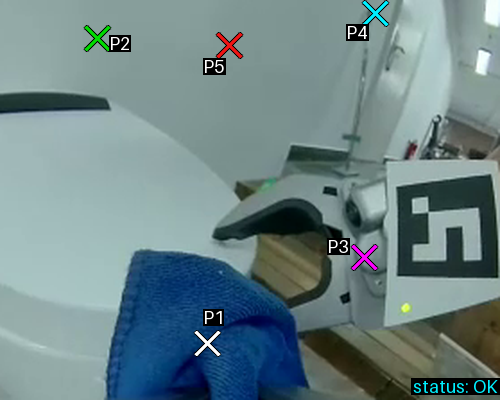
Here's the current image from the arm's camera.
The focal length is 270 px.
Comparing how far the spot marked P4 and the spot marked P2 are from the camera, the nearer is the spot marked P2.
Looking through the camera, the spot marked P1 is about 0.093 m away.
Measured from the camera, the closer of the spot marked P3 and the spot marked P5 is the spot marked P3.
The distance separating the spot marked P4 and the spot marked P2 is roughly 1.729 m.
